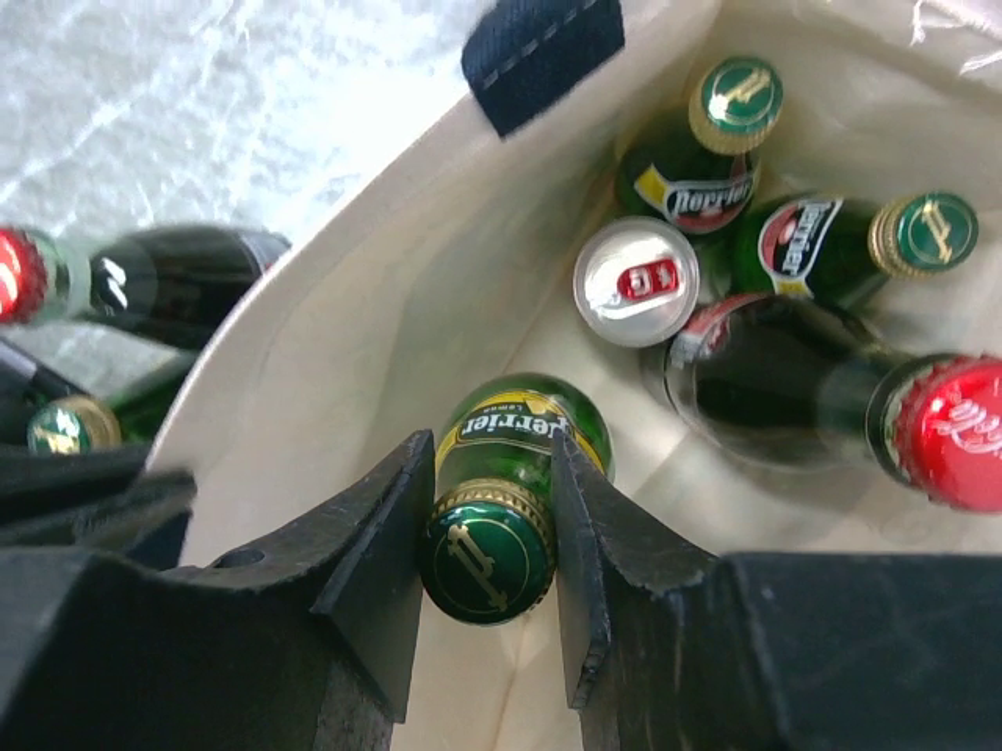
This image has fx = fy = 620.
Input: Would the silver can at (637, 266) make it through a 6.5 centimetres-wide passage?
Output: yes
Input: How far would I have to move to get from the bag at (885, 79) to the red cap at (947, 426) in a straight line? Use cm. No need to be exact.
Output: 14 centimetres
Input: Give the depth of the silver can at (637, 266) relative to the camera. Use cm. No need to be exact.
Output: 25 centimetres
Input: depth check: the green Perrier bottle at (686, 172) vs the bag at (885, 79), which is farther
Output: the green Perrier bottle
